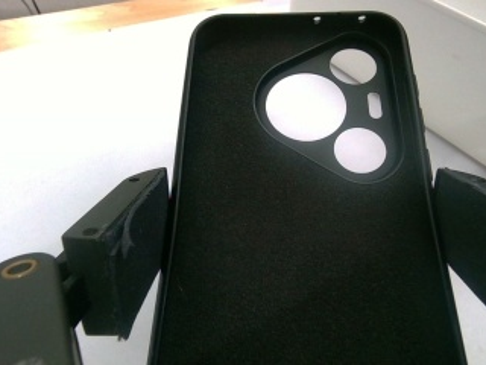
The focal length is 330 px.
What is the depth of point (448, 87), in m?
0.26
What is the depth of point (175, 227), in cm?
8.9
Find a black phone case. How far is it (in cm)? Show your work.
Location: (307, 279)
Edges: (173, 187), (430, 187)
Size in the image = 430 − 173 = 257 px
Real size ≈ 7.0 cm
Distance = focal length × real size / size in the image = 330 × 7.0 / 257 = 9.0 cm
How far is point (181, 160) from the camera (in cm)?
9.5
